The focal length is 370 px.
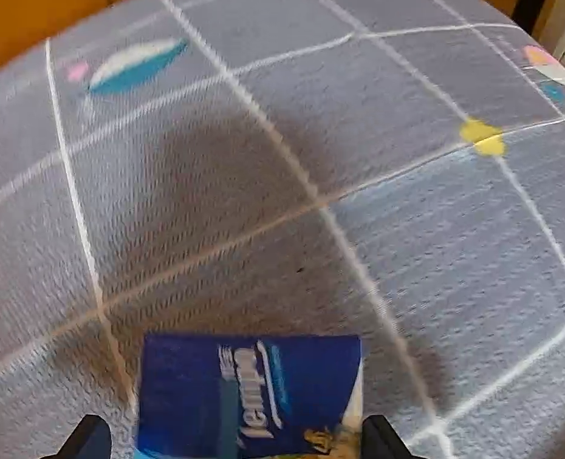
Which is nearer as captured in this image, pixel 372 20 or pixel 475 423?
pixel 475 423

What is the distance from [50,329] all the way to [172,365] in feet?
0.256

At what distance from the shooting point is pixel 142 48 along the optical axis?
0.775 feet

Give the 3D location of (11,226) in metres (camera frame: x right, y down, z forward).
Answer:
(-0.150, -0.010, 0.170)

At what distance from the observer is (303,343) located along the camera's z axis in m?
0.116

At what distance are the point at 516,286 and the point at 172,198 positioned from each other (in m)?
0.170

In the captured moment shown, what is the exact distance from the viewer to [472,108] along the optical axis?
20.9 centimetres

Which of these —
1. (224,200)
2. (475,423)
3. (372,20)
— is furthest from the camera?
(372,20)

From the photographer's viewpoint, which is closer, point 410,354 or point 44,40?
point 410,354

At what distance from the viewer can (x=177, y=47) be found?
234 mm

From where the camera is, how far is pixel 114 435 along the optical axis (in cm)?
12.1

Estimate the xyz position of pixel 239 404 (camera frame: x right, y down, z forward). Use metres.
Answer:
(-0.013, 0.053, 0.104)

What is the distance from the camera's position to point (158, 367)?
110 mm

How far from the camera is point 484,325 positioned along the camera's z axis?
14.5cm

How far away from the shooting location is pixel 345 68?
0.220 meters

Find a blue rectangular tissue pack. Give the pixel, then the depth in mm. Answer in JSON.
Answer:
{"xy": [247, 414], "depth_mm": 103}

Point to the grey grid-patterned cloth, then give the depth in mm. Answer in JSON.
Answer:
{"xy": [423, 256], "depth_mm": 160}

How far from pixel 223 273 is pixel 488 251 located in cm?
12.5

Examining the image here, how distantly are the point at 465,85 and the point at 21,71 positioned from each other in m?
0.335
